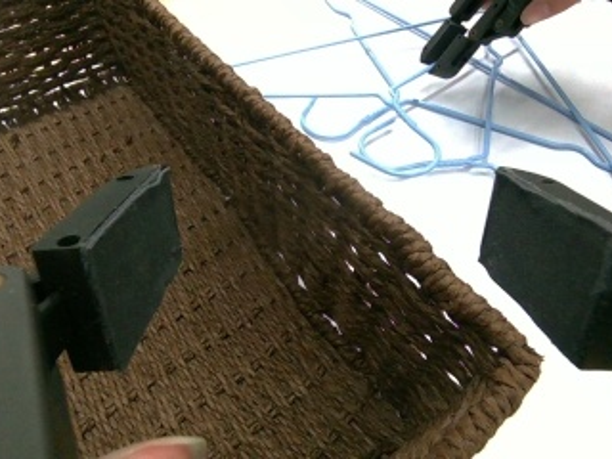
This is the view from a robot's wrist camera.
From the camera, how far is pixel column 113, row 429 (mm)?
203 mm
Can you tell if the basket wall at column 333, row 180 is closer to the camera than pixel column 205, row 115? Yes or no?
yes
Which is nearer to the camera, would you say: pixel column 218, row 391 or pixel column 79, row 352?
pixel column 79, row 352
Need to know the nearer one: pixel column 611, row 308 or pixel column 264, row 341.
pixel column 611, row 308
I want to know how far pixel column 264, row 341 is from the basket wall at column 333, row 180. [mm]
118 mm
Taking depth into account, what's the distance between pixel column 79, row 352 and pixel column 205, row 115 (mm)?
185 mm
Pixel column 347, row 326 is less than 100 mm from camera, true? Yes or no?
no
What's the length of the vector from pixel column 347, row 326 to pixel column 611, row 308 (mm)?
148 mm
